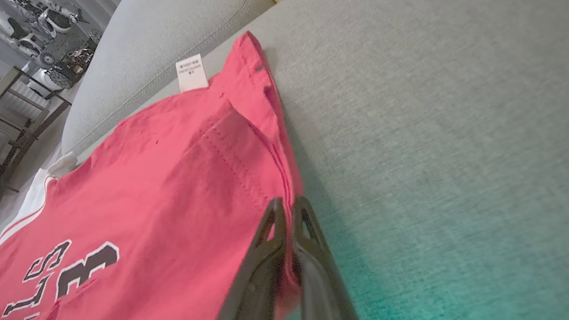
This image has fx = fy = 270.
> Tell me if the white sewn-in tag at 191,72 is beyond 10 cm from the camera. Answer yes or no.
Yes.
> Tell me if point 66,296 is beyond 10 cm from the camera. Answer yes or no.
Yes.
> Tell me if point 433,222 is beyond 7 cm from the camera. Answer yes or no.
Yes.
> Tell me if point 126,105 is beyond 30 cm from the camera. Answer yes or no.
Yes.
> Tell me if point 461,95 is beyond 6 cm from the camera. Answer yes or no.
Yes.
> Tell me if point 333,161 is beyond 20 cm from the camera. Answer yes or no.
No.
> dist the white sewn-in tag at 191,72 to point 461,95?
21.6 cm.
> As seen in the photo, which lies farther from the camera: point 543,157 or point 154,181?
Point 154,181.
